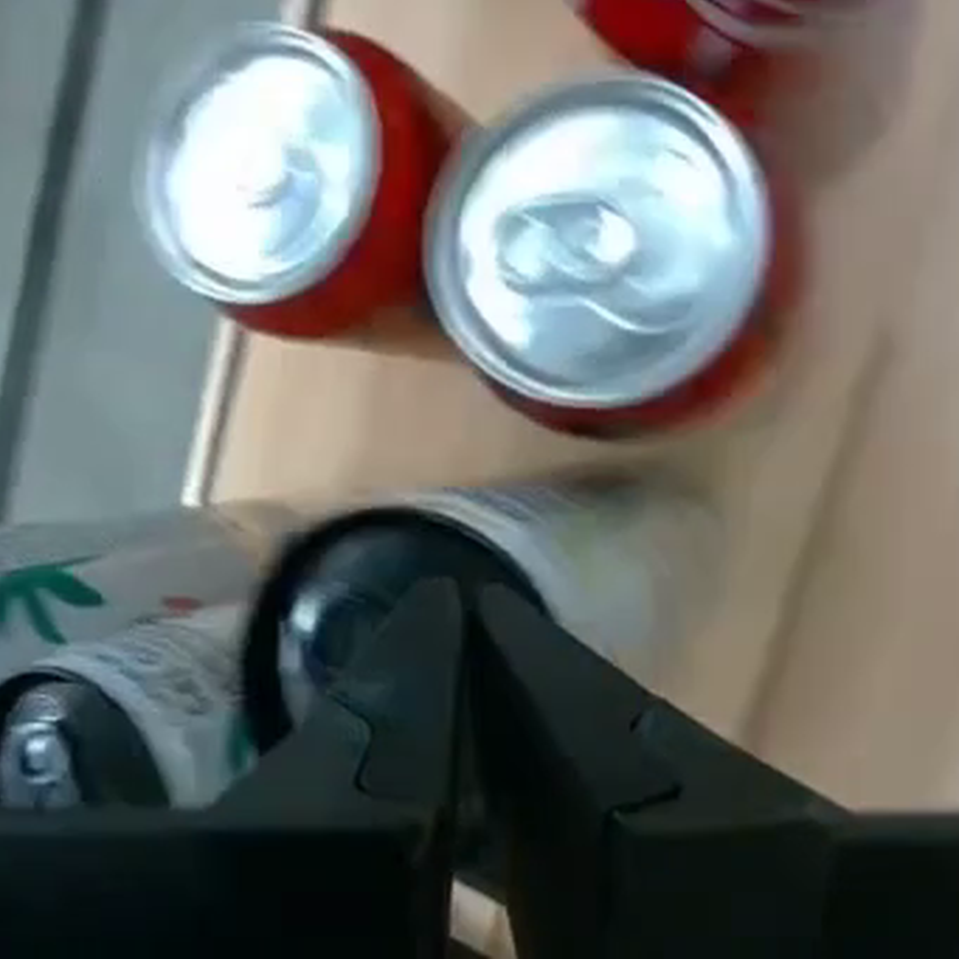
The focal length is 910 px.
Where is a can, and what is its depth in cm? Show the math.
Pixel: (611, 226)
Endpoints: (511, 112), (714, 410)
Apparent size = sqrt((714 - 511)**2 + (410 - 112)**2) = 361 px
Physical size ~ 6.0 cm
Distance = focal length * physical size / apparent size = 910 * 6.0 / 361 = 15.1 cm
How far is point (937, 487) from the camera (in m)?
0.269
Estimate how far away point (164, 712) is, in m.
0.159
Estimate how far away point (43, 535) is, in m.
0.226
